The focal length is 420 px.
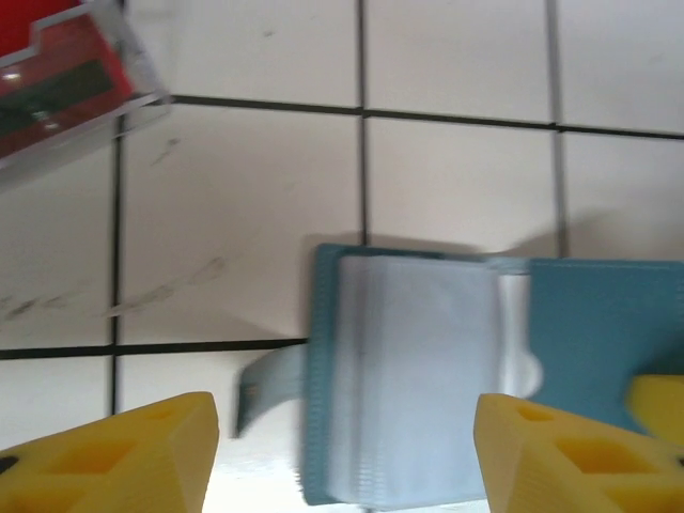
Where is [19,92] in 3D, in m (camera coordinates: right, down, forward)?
(-0.103, -0.054, 0.135)

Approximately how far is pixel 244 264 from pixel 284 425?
0.07m

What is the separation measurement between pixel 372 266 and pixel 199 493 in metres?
0.11

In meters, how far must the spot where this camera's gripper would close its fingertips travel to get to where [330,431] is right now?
0.08

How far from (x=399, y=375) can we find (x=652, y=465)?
4.50 inches

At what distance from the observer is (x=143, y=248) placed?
0.16 m

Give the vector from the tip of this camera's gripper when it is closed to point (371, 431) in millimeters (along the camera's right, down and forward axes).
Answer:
(11, 35, 76)

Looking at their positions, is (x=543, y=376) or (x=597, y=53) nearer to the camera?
(x=543, y=376)

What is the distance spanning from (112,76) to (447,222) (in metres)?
0.14

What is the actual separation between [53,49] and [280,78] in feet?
0.27

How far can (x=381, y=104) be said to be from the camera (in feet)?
0.62

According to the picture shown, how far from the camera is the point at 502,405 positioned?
0.08 meters

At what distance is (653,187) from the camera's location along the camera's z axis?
0.712 feet

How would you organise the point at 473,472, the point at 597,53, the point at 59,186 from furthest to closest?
the point at 597,53 → the point at 473,472 → the point at 59,186

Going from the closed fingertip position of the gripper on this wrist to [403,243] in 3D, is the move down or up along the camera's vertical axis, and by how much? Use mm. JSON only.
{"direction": "up", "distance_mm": 41}

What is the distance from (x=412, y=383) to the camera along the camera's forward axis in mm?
173

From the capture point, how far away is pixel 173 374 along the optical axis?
0.16 m

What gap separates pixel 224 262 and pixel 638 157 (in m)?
0.21

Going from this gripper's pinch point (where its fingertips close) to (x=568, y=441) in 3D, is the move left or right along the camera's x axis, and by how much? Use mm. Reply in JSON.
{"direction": "right", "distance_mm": 36}

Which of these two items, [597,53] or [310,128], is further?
[597,53]

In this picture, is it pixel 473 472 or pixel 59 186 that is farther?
pixel 473 472

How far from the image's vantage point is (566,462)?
0.205 feet

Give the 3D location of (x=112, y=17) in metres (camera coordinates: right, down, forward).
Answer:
(-0.089, -0.095, 0.164)

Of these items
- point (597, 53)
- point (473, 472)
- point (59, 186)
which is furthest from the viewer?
point (597, 53)

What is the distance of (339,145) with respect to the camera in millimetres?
183

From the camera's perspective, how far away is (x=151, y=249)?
0.17 m

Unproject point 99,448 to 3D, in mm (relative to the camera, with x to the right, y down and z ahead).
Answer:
(-41, 32, 71)
